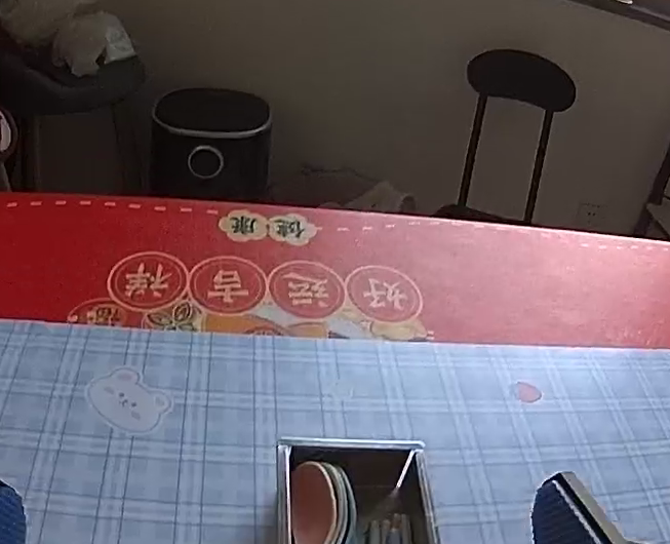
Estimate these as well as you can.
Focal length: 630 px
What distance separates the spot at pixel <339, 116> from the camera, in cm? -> Around 135.7 cm.
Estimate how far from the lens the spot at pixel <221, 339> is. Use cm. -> Estimated at 50.7 cm.
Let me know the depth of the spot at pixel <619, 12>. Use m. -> 1.266 m.
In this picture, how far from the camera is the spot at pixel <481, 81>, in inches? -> The depth is 50.8 in.
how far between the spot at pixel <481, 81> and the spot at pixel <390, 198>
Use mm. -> That's roughly 331 mm.
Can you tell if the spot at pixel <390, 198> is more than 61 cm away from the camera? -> yes
